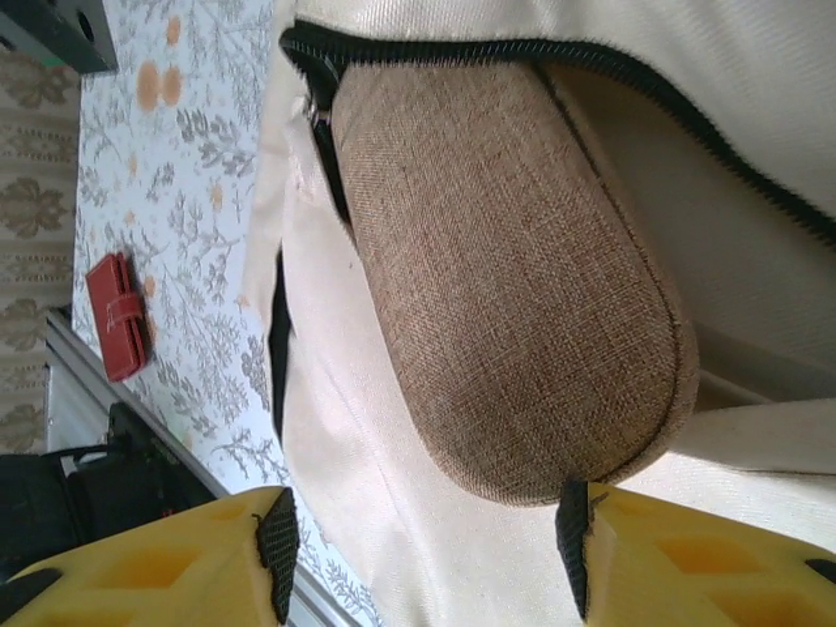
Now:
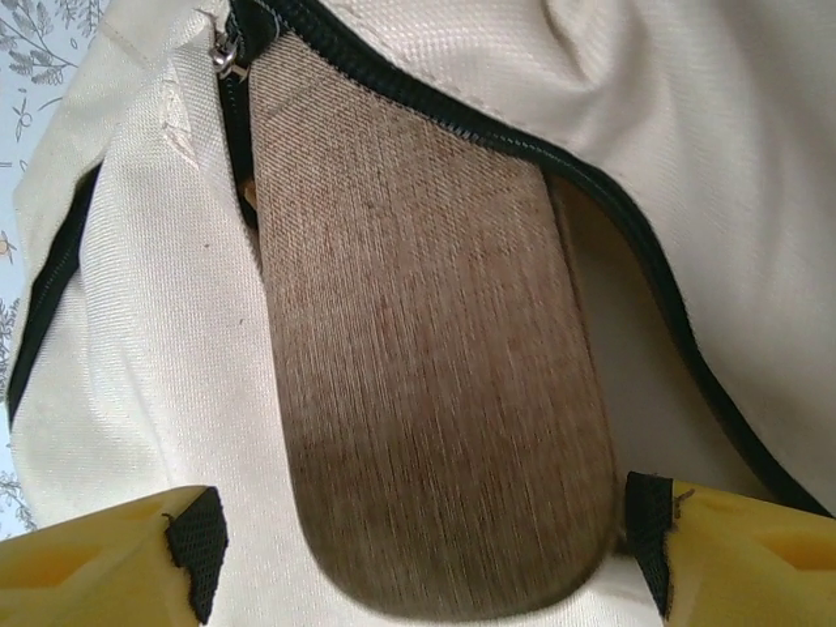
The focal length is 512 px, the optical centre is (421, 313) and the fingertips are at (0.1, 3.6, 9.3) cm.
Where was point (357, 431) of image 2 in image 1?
[427, 334]
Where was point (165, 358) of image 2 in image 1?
[348, 362]
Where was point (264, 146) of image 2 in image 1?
[343, 167]
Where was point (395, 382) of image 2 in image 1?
[446, 291]
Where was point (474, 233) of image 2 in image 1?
[476, 150]
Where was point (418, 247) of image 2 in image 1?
[439, 181]
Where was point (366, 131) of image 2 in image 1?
[392, 119]
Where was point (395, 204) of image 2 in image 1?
[418, 158]
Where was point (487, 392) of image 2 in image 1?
[514, 270]
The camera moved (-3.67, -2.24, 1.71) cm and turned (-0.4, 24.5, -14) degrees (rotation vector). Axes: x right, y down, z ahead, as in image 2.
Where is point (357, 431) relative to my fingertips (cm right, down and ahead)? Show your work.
Same point in image 1: (427, 334)
Lens distortion: small
With the camera's turn undone = (427, 334) rotated by (0.4, -24.5, 14) degrees = (192, 304)
Parallax in x = 192 − 357 = -165 px
Pixels from centre = 192 − 421 = -229 px
Depth = (focal length × move right − pixels from centre × move ahead) / parallax = (512 × (-3.67) − (-229) × 1.71) / (-165) = (-1879.04 − (-391.59)) / (-165) = -1487.45 / (-165) = 9.0 cm
Right of the camera = (x − centre x) × depth / focal length = (357 − 421) × 9.0 / 512 = -1.1 cm
Down from the camera = (y − centre y) × depth / focal length = (431 − 313) × 9.0 / 512 = 2.1 cm
Offset = (right, down, depth) − fingertips = (-1.1, 2.1, 9.0) − (0.1, 3.6, 9.3) = (-1.2, -1.5, -0.3) cm
Between the fingers? maybe
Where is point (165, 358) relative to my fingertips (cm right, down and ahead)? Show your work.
Same point in image 1: (348, 362)
Lens distortion: small
With the camera's turn undone = (348, 362) rotated by (0.4, -24.5, 14) degrees = (84, 314)
Parallax in x = 84 − 165 = -81 px
Pixels from centre = 84 − 421 = -337 px
Depth = (focal length × move right − pixels from centre × move ahead) / parallax = (512 × (-3.67) − (-337) × 1.71) / (-81) = (-1879.04 − (-576.27)) / (-81) = -1302.77 / (-81) = 16.1 cm
Right of the camera = (x − centre x) × depth / focal length = (165 − 421) × 16.1 / 512 = -8.1 cm
Down from the camera = (y − centre y) × depth / focal length = (358 − 313) × 16.1 / 512 = 1.4 cm
Offset = (right, down, depth) − fingertips = (-8.1, 1.4, 16.1) − (0.1, 3.6, 9.3) = (-8.2, -2.2, 6.8) cm
Between the fingers? no
